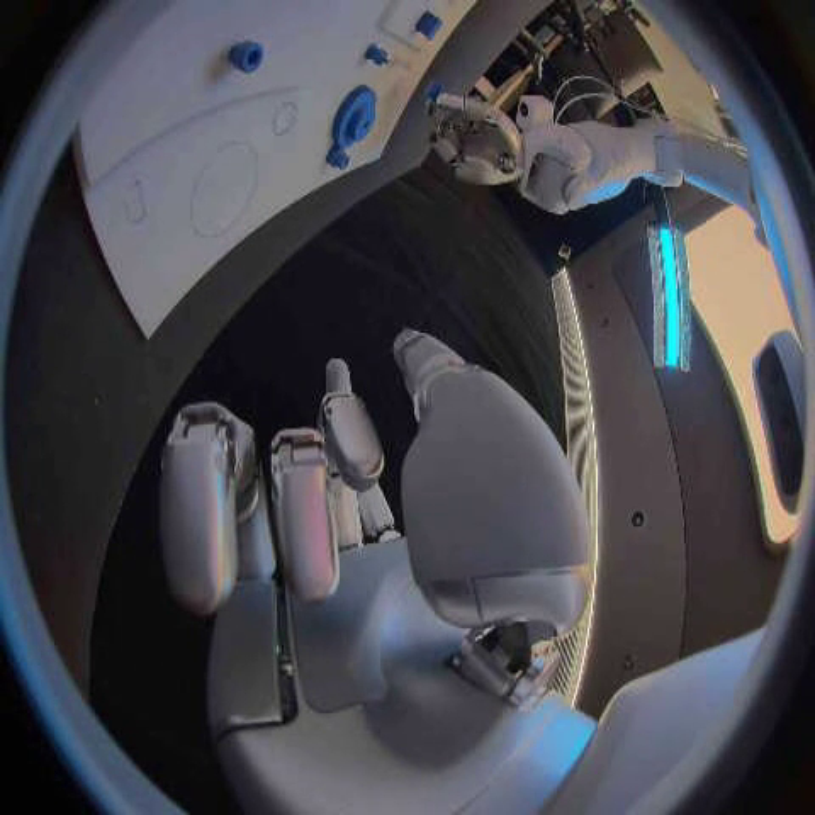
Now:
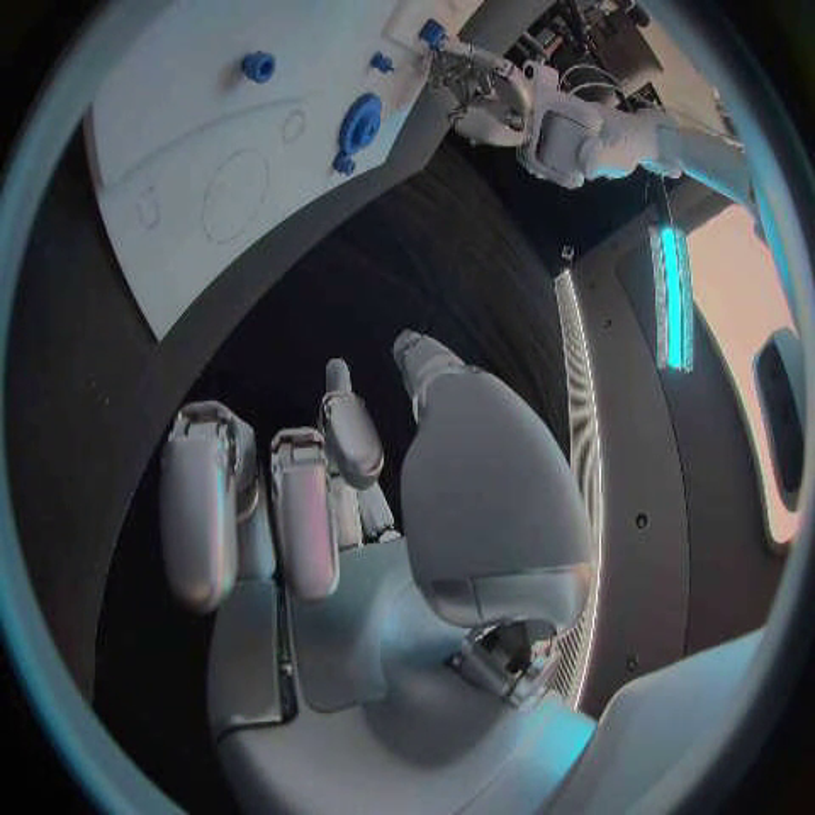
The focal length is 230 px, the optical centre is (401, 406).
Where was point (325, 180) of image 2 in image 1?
[318, 174]
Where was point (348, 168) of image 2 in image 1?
[342, 163]
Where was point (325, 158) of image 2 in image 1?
[318, 152]
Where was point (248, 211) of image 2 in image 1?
[238, 205]
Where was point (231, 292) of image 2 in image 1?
[222, 289]
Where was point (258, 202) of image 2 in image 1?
[248, 197]
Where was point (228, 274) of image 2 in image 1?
[218, 270]
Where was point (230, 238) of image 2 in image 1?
[219, 233]
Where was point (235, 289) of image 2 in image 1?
[225, 286]
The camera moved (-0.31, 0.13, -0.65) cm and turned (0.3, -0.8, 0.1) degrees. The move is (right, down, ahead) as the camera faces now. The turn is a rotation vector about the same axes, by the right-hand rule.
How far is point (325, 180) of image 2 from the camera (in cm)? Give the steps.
Match in image 1: (318, 174)
Lens distortion: too large to triangulate
Depth ≈ 21.1 cm
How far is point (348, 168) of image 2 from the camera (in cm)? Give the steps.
Match in image 1: (342, 163)
Lens distortion: too large to triangulate
Depth ≈ 20.2 cm
